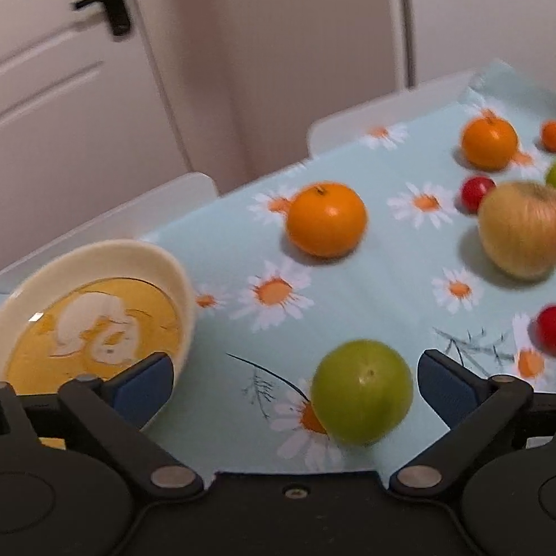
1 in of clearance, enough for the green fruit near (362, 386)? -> No.
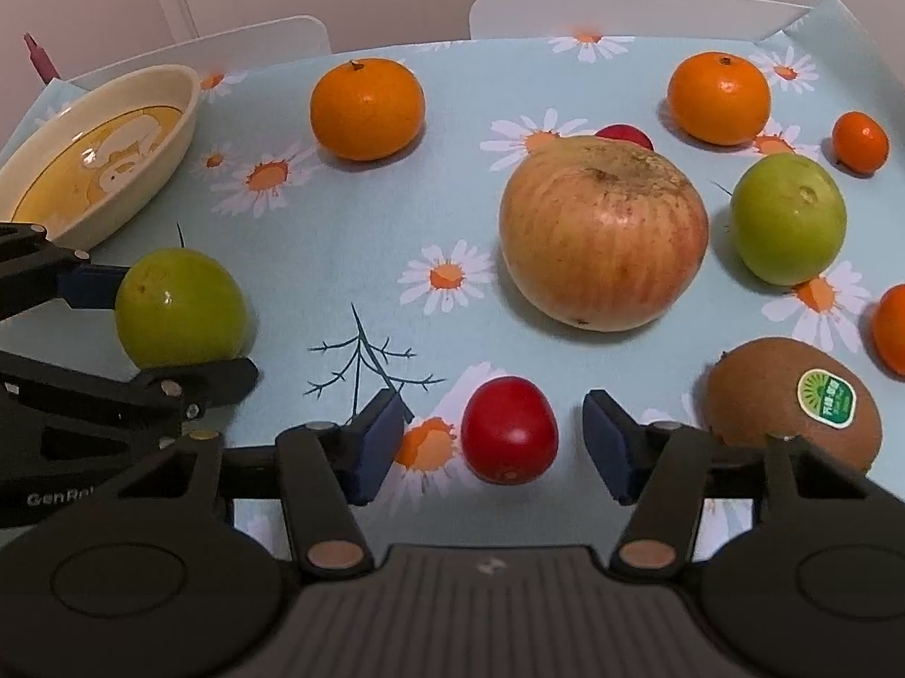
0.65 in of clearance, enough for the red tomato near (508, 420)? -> No.
